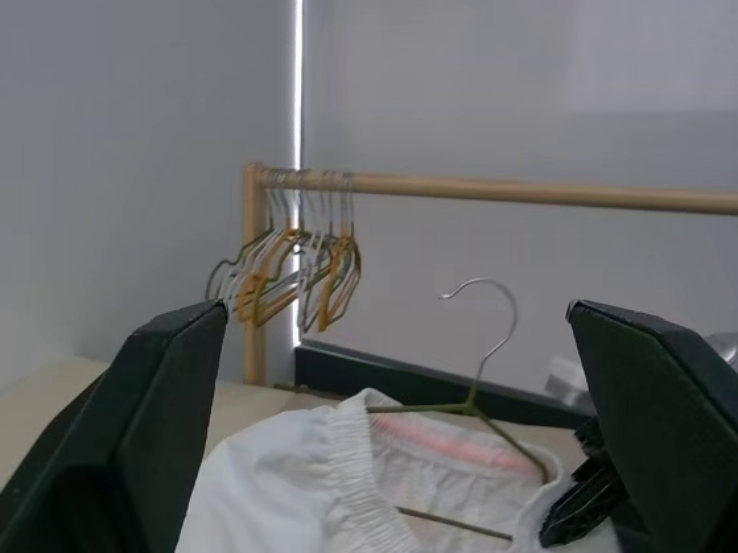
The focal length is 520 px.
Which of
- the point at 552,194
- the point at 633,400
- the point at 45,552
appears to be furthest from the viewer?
the point at 552,194

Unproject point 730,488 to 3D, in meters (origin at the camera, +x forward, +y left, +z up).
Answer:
(0.064, -0.044, -0.026)

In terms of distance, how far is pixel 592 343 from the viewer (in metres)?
0.102

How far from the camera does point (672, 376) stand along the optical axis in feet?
0.247

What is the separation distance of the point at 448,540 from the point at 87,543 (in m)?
0.428

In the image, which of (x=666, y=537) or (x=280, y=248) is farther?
(x=280, y=248)

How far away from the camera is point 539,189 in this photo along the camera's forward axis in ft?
2.127

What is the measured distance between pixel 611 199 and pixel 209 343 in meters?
0.623

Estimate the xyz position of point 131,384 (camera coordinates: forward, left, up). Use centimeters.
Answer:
(6.7, 3.1, -1.4)

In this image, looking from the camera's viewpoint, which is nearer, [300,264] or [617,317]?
[617,317]

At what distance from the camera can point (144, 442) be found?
6.4cm

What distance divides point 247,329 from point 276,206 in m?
0.201

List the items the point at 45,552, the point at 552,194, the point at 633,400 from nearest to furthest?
the point at 45,552, the point at 633,400, the point at 552,194

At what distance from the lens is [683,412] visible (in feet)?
0.238

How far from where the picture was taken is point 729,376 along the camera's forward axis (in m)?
0.072

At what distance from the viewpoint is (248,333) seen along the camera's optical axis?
77.9cm

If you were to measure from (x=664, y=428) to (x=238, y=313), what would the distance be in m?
0.622

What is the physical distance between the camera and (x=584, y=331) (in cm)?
10.5

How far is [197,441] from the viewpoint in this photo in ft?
0.282

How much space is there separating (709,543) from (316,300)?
58.6 centimetres

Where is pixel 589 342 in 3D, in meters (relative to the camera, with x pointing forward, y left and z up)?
(0.102, -0.043, -0.013)

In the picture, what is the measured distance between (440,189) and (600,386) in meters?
0.624

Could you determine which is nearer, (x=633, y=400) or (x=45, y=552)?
(x=45, y=552)
